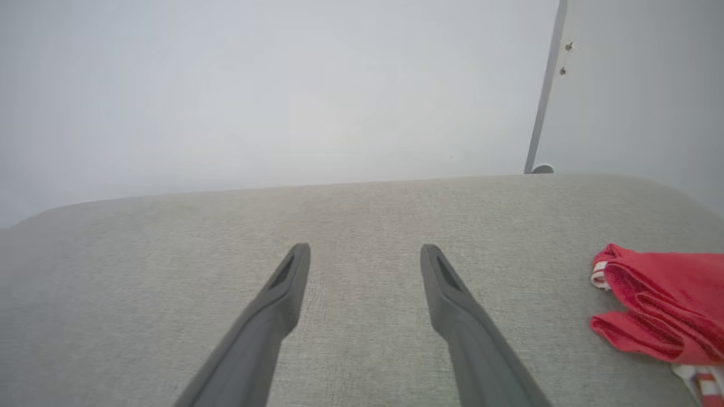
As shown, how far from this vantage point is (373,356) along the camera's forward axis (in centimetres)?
18.3

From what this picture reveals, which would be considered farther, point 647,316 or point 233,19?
point 233,19

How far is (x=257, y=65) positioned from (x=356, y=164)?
0.258 metres

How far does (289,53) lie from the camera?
1.560 feet

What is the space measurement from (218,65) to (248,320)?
1.825 ft

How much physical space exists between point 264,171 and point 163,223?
0.272 meters

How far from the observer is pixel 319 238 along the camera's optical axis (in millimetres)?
287

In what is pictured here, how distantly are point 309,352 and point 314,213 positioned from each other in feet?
0.544

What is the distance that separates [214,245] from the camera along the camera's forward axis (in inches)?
11.87

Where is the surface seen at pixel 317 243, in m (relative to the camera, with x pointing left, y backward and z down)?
(0.045, -0.282, 0.043)

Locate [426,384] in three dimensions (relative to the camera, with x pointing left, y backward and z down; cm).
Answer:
(-4.0, -16.6, 11.1)

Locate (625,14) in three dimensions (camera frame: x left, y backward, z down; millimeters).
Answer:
(-395, -388, -280)

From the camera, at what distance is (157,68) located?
506mm

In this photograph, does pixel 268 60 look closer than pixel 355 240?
No

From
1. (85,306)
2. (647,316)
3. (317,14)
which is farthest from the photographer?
(317,14)

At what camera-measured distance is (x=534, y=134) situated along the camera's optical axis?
0.511m

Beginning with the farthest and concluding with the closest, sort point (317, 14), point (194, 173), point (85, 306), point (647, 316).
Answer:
point (194, 173), point (317, 14), point (85, 306), point (647, 316)

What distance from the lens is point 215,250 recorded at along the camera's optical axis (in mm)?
294

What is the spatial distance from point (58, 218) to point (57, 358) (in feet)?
1.238

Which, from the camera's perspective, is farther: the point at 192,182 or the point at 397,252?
the point at 192,182

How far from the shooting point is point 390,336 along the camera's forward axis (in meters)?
0.193

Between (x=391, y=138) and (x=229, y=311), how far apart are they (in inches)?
16.54

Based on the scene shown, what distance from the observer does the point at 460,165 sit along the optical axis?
0.564 meters
